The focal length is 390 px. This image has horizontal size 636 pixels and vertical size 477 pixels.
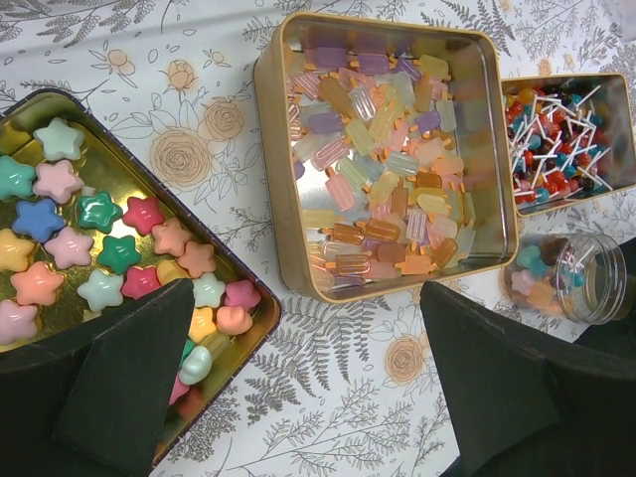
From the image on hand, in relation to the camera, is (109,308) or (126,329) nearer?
(126,329)

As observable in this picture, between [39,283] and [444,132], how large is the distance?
31.4 cm

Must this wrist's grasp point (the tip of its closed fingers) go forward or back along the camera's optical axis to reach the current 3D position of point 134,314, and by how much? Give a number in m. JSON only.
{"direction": "back", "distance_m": 0.045}

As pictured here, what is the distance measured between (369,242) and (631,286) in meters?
0.250

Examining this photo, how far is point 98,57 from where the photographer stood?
239 mm

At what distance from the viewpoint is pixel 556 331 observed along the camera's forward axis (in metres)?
0.412

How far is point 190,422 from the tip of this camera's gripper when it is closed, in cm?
11.4

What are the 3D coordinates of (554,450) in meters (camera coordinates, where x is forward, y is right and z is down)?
(0.070, 0.044, 0.038)

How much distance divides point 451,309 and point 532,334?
29 millimetres

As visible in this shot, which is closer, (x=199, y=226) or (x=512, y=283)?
(x=199, y=226)

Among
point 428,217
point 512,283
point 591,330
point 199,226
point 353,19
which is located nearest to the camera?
point 199,226

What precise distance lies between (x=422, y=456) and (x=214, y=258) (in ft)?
0.827

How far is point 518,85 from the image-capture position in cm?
34.4

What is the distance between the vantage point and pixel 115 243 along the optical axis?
0.227 metres

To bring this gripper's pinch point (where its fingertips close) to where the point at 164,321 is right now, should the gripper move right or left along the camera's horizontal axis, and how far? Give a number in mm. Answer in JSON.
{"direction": "left", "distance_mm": 44}

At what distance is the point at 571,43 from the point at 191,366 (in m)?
0.509

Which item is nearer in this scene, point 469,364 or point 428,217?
point 469,364

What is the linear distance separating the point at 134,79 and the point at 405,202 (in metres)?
0.214

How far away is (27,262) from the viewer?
0.690 ft

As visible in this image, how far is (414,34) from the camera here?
28.2 cm

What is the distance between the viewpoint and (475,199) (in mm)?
335

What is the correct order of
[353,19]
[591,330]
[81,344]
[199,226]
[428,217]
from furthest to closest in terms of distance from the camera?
[591,330] > [428,217] > [353,19] > [199,226] > [81,344]

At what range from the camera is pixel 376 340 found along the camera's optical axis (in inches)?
12.51

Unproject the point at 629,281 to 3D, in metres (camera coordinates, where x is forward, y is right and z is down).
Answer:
(0.345, 0.286, 0.035)

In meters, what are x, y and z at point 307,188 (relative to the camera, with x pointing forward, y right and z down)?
(0.289, -0.002, -0.040)

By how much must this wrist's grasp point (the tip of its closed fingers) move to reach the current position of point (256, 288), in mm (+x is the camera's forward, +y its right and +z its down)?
(101, -33, 12)

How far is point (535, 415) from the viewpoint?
0.075 metres
